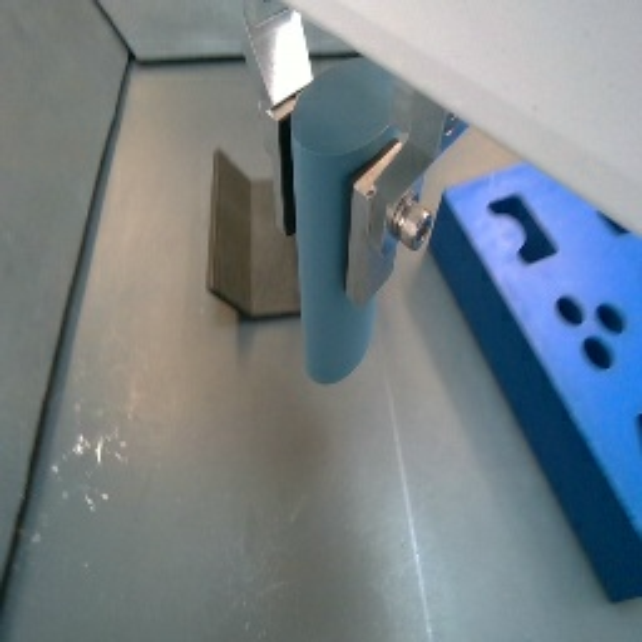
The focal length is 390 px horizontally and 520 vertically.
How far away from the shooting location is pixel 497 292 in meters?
0.272

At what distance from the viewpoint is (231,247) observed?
1.044 feet

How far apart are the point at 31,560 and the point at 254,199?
0.262m

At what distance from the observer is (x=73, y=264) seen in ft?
1.068

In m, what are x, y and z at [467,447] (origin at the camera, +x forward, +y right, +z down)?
(0.272, 0.107, 0.066)

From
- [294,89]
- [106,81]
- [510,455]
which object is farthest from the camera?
[106,81]

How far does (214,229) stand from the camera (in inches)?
12.12

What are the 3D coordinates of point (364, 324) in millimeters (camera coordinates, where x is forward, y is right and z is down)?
(184, 24, 1)

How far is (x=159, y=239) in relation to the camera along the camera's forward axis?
1.157 feet

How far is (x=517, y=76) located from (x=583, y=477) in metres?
0.235

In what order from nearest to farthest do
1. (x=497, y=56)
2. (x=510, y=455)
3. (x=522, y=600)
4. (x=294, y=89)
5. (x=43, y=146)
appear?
1. (x=497, y=56)
2. (x=294, y=89)
3. (x=522, y=600)
4. (x=510, y=455)
5. (x=43, y=146)

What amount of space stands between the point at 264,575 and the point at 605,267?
0.283 m

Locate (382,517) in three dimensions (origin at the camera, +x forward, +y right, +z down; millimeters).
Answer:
(252, 44, 96)

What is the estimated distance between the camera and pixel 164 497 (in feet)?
0.841

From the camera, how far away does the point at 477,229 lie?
0.959 ft

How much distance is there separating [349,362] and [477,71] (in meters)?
0.137

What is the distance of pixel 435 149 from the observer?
0.107 meters

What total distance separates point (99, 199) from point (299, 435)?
265 millimetres

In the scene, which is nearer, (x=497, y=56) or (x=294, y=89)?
(x=497, y=56)

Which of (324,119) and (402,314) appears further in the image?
(402,314)

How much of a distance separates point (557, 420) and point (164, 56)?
1.626 feet

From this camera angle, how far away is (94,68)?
417 millimetres

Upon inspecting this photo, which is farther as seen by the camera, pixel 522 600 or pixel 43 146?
pixel 43 146
